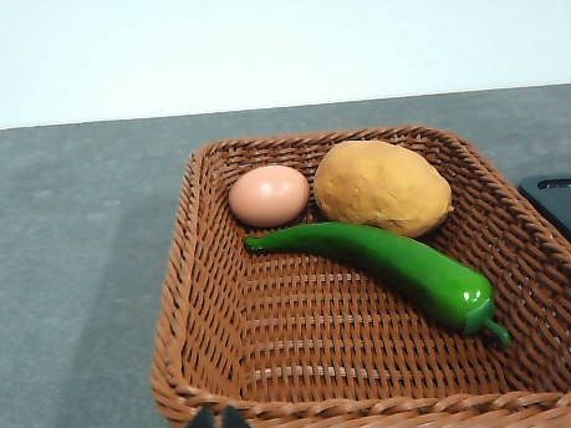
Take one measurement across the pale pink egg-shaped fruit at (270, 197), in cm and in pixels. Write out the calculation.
True span ≈ 5.6 cm
Endpoints: (229, 197), (309, 197)
Span in the image = 309 − 229 = 80 px
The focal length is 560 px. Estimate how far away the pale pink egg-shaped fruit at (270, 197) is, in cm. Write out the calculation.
Depth = focal length × true span / span in the image = 560 × 5.6 / 80 = 39.2 cm
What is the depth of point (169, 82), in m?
0.674
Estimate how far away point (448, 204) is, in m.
0.360
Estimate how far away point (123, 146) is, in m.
0.619
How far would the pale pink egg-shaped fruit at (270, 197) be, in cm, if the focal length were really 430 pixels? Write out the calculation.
Depth = focal length × true span / span in the image = 430 × 5.6 / 80 = 30.1 cm
